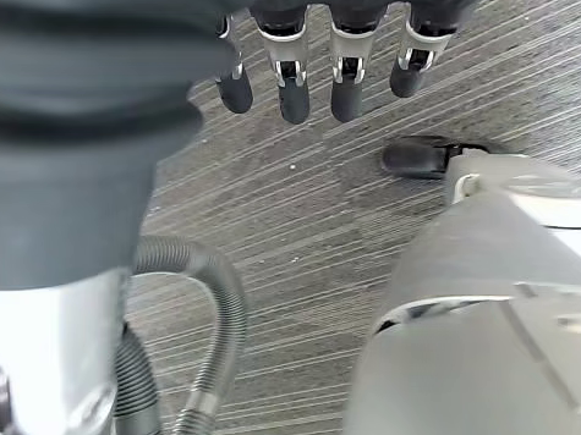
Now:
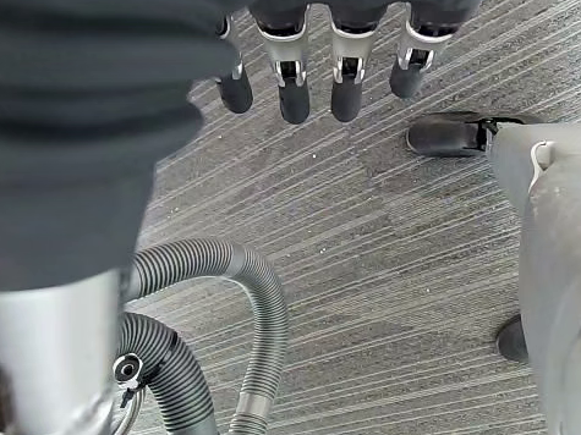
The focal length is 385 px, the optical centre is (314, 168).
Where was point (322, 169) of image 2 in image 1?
[299, 179]
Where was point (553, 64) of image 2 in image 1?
[520, 97]
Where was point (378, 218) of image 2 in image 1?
[349, 231]
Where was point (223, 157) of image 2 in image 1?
[206, 160]
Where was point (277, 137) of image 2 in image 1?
[258, 145]
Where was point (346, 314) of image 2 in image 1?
[314, 324]
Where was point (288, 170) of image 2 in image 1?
[266, 178]
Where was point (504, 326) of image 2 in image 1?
hidden
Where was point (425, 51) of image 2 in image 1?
on the gripper
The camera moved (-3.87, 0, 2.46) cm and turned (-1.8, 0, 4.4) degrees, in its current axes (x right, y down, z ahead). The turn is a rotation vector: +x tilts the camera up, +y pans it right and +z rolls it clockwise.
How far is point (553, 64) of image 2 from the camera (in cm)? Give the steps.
Same point in image 1: (520, 97)
Lens distortion: small
With the camera's turn undone = (520, 97) rotated by (1.8, 0, -4.4) degrees = (515, 69)
Disparity in x = 515 - 553 = -38 px
Pixels from centre = 515 - 314 = 201 px
Depth = (focal length · move right - pixels from centre · move ahead) / disparity = (385 · (-3.87) - 201 · 2.46) / (-38) = (-1489.95 - 494.46) / (-38) = -1984.41 / (-38) = 52.2 cm
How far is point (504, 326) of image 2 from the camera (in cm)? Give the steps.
Same point in image 1: hidden, so can't triangulate
Estimated depth ≈ 62.2 cm
